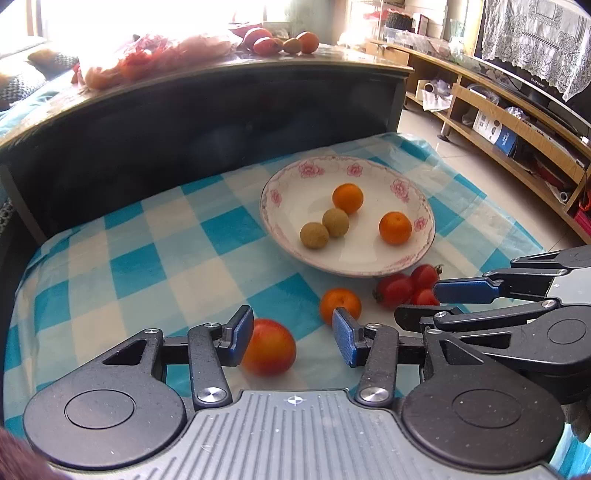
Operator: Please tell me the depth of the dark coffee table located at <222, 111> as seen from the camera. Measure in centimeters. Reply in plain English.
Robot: I'd say 28.6cm.
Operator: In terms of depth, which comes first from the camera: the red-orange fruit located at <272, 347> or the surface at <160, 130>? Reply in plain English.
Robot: The red-orange fruit located at <272, 347>, I think.
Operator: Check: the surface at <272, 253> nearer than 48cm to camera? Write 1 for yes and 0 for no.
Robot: 1
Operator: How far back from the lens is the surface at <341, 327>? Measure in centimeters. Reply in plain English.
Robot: Roughly 12.2cm from the viewpoint.
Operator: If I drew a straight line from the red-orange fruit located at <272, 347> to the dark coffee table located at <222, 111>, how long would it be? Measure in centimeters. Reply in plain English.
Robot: The distance is about 26.4cm.
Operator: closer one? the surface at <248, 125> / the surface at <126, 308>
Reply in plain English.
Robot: It's the surface at <126, 308>.
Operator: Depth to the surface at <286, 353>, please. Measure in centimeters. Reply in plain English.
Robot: About 16.9cm.
